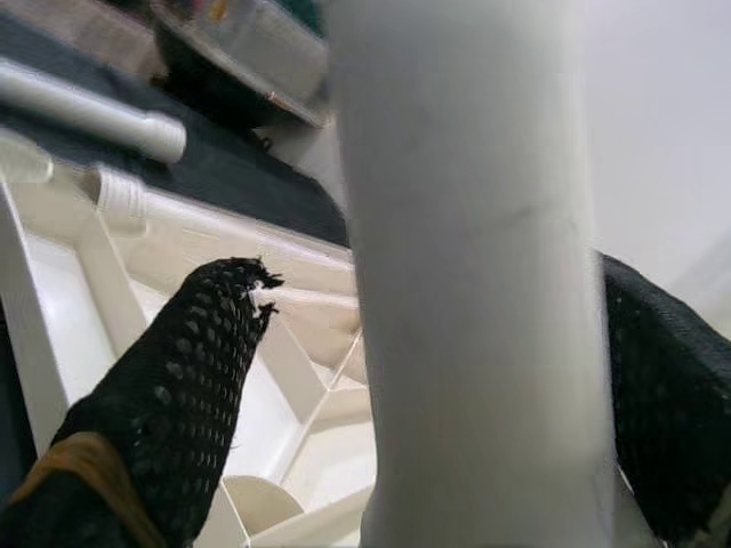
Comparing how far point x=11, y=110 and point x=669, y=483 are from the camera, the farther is point x=11, y=110.
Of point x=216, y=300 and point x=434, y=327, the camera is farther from point x=216, y=300.
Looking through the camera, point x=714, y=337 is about 60 mm away.
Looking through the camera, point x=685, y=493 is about 58 mm away.
